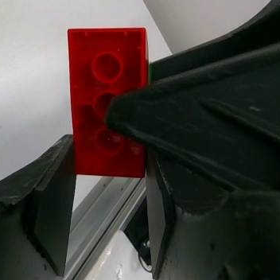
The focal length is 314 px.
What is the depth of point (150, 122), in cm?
10.9
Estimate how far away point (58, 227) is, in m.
0.104
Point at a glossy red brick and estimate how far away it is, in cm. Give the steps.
Pixel: (99, 68)
Endpoints: (108, 28), (108, 175)
Span in the image = 175 - 28 = 147 px
True span ≈ 6.2 cm
Depth = focal length × true span / span in the image = 314 × 6.2 / 147 = 13.2 cm
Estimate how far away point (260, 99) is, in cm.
10.3
